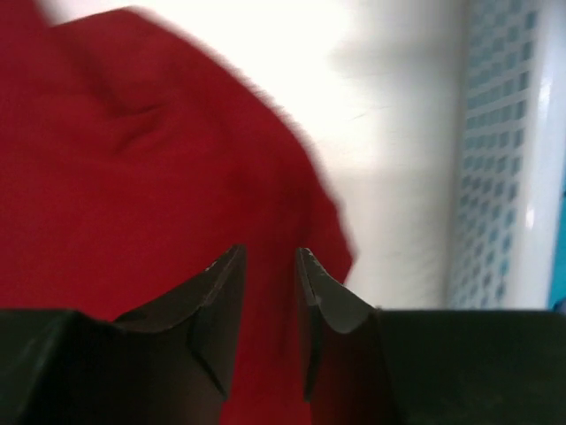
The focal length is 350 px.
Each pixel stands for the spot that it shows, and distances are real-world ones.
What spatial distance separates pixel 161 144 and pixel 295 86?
82 mm

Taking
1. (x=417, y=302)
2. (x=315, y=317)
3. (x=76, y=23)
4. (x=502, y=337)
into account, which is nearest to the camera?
(x=502, y=337)

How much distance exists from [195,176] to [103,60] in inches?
2.99

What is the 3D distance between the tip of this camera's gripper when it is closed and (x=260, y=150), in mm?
74

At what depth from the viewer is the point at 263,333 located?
0.697ft

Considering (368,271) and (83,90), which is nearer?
(83,90)

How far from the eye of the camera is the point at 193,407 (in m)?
0.074

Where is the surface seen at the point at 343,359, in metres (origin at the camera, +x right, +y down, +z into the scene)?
(0.009, 0.020, 0.050)

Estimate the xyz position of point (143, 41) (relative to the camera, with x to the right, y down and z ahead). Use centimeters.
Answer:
(-7.5, -9.5, 18.5)

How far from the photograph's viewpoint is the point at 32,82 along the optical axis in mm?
177

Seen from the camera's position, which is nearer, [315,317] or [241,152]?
[315,317]

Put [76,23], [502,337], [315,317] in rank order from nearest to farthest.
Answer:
[502,337], [315,317], [76,23]

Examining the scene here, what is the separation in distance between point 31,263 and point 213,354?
173 mm

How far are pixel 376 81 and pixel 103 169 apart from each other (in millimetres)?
163

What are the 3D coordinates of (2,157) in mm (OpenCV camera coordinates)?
(-154, -33, 188)

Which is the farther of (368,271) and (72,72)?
(368,271)

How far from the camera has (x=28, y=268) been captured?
7.88 inches

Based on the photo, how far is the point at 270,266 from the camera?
0.208 m

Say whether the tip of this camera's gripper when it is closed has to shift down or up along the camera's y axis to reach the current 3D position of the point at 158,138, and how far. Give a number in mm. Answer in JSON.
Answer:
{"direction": "up", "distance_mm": 59}

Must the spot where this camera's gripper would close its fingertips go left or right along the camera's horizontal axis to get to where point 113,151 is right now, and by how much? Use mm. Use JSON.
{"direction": "left", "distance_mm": 85}

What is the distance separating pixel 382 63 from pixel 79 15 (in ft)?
0.549

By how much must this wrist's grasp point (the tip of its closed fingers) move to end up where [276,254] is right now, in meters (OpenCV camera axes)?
(0.002, 0.005, 0.059)

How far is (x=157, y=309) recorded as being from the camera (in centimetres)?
8.0

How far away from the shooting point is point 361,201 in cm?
21.2

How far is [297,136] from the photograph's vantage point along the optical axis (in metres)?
0.198

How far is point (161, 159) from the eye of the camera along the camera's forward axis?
189 mm

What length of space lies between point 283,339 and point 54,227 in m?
0.149
